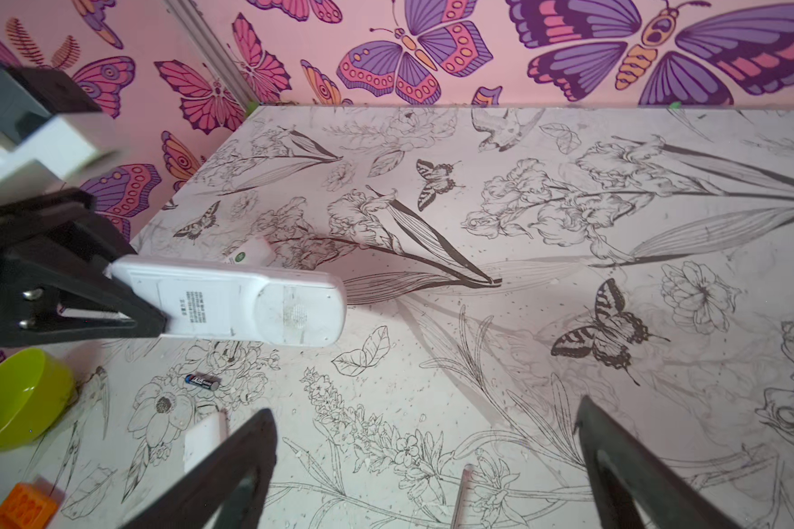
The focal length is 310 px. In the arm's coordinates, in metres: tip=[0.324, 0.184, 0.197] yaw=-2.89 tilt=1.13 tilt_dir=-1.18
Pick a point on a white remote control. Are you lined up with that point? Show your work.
White remote control: pixel (234, 305)
Spot straight below the gripper: (488, 469)
Error right in the picture: about -0.149 m
Error up in the picture: about 0.084 m
Picture right, in the arm's axes = (cos(yaw), sin(yaw)) = (cos(-2.89), sin(-2.89)) = (-0.969, -0.249)
Picture up, in the arm's axes = (-sin(yaw), cos(yaw)) = (0.249, -0.969)
Move = error right * picture right + error up * picture up = -0.149 * (-0.969, -0.249) + 0.084 * (0.249, -0.969) = (0.165, -0.044) m
Target = tip + move = (0.324, 0.184) + (0.165, -0.044) = (0.489, 0.140) m
Length of the move = sqrt(0.165^2 + (-0.044)^2) = 0.171 m
Lined up (within 0.02 m)? 0.171 >= 0.02, so no
